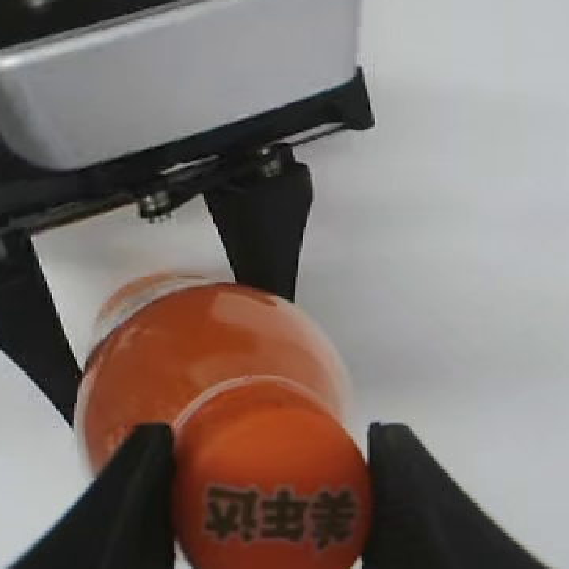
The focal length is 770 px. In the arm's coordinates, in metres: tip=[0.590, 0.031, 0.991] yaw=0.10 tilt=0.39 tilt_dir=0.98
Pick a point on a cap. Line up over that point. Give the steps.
Cap: pixel (270, 508)
Spot straight below the gripper: (273, 485)
Error right in the picture ≈ -0.005 m
Error up in the picture ≈ 0.002 m
Picture right, in the arm's axes = (cos(yaw), sin(yaw)) = (cos(0.10), sin(0.10)) = (0.995, 0.100)
Picture up, in the arm's axes = (-sin(yaw), cos(yaw)) = (-0.100, 0.995)
Move = error right × picture right + error up × picture up = -0.005 × (0.995, 0.100) + 0.002 × (-0.100, 0.995) = (-0.005, 0.001) m
Goal = tip + move = (0.590, 0.031) + (-0.005, 0.001) = (0.585, 0.032) m
Distance to move = √((-0.005)² + 0.001²) = 0.005 m
Already lined up (within 0.02 m)? 0.005 < 0.02, so yes
